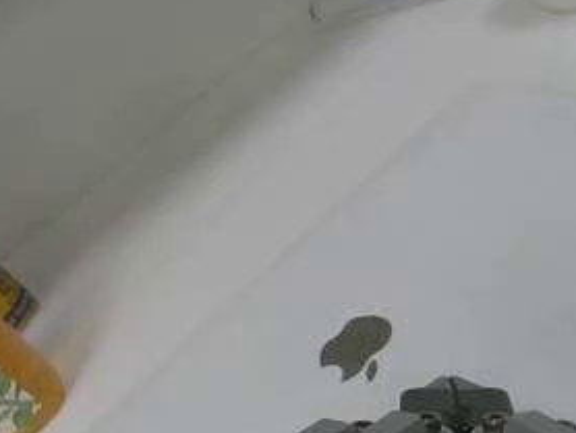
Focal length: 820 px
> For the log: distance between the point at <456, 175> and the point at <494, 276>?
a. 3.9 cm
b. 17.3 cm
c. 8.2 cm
c
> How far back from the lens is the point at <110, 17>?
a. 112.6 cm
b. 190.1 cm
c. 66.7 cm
c
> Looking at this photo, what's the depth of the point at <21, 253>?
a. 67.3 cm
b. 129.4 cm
a
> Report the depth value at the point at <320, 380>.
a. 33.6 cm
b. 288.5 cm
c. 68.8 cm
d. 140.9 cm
a
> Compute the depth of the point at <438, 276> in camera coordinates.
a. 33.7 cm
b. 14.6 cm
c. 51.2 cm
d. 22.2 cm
a
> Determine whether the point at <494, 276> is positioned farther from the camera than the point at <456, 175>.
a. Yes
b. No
b
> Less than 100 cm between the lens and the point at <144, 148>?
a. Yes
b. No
a
